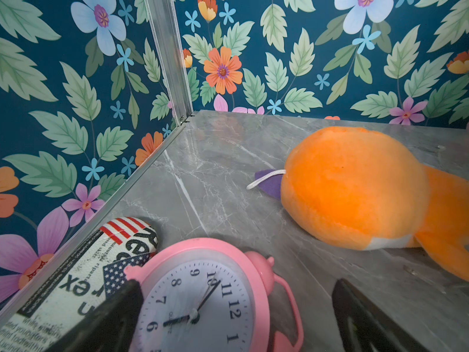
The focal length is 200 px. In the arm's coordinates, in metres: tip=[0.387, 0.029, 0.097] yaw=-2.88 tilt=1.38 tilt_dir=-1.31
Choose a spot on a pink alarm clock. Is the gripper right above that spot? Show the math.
Pink alarm clock: at (205, 284)
Spot straight below the gripper: (243, 330)
Error right in the image ≈ -0.029 m
Error up in the image ≈ 0.030 m
Image right, in the arm's axes = (cos(yaw), sin(yaw)) = (cos(-2.88), sin(-2.88)) = (-0.966, -0.259)
Image up, in the arm's axes = (-sin(yaw), cos(yaw)) = (0.259, -0.966)
Move = error right · image right + error up · image up = -0.029 · (-0.966, -0.259) + 0.030 · (0.259, -0.966) = (0.036, -0.021) m
Target = tip + move = (0.387, 0.029) + (0.036, -0.021) = (0.423, 0.008) m
Distance to move = √(0.036² + (-0.021)²) = 0.042 m
Lined up (within 0.02 m)? 0.042 ≥ 0.02, so no
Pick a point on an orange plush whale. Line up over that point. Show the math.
Orange plush whale: at (360, 193)
Spot straight below the gripper: (243, 330)
Error right in the image ≈ 0.090 m
Error up in the image ≈ 0.064 m
Image right, in the arm's axes = (cos(yaw), sin(yaw)) = (cos(-2.88), sin(-2.88)) = (-0.966, -0.259)
Image up, in the arm's axes = (-sin(yaw), cos(yaw)) = (0.259, -0.966)
Move = error right · image right + error up · image up = 0.090 · (-0.966, -0.259) + 0.064 · (0.259, -0.966) = (-0.070, -0.085) m
Target = tip + move = (0.387, 0.029) + (-0.070, -0.085) = (0.317, -0.056) m
Distance to move = √((-0.070)² + (-0.085)²) = 0.110 m
Already lined up (within 0.02 m)? 0.110 ≥ 0.02, so no
